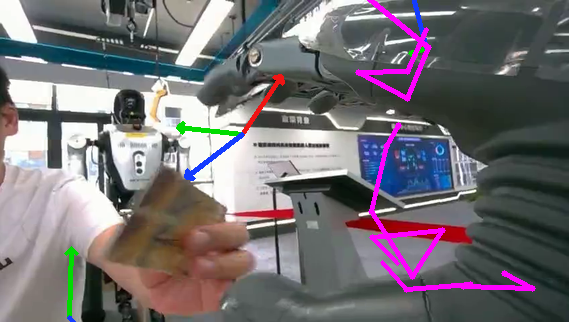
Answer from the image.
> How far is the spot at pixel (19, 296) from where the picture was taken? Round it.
22 in
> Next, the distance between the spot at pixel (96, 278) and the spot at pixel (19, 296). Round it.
16 in
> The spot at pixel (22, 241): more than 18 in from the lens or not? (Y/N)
Y
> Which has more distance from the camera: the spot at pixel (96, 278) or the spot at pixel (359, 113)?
The spot at pixel (359, 113)
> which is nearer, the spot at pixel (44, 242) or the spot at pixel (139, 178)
The spot at pixel (44, 242)
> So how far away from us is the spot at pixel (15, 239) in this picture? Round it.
22 in
